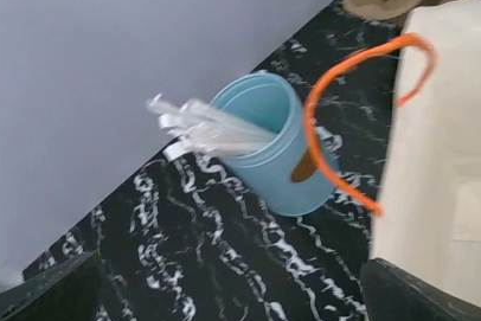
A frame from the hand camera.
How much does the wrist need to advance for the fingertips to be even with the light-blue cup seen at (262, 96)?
About 35.7 centimeters
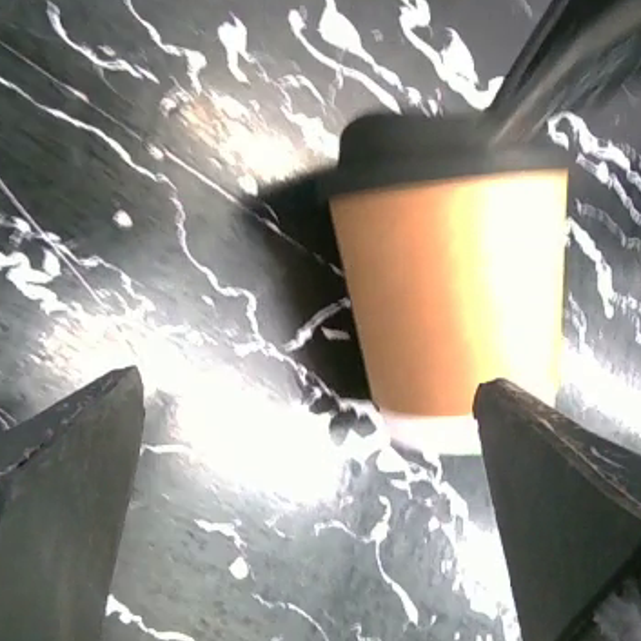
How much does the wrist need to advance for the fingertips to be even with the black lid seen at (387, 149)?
About 9.4 centimeters
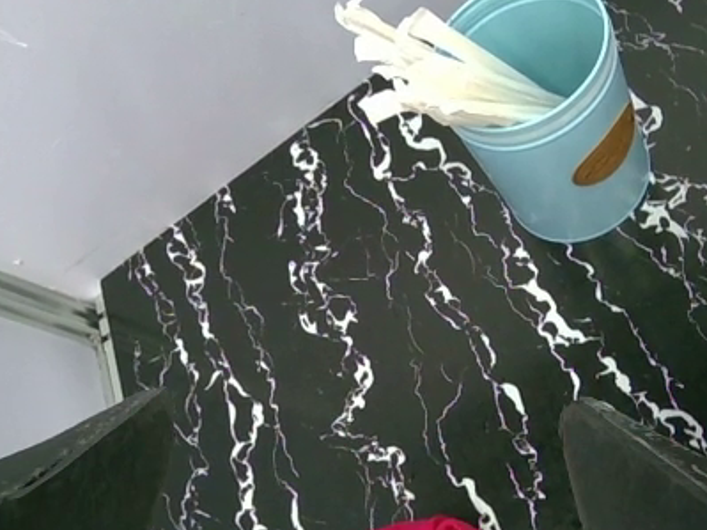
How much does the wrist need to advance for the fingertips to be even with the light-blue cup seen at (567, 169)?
About 25.6 centimeters
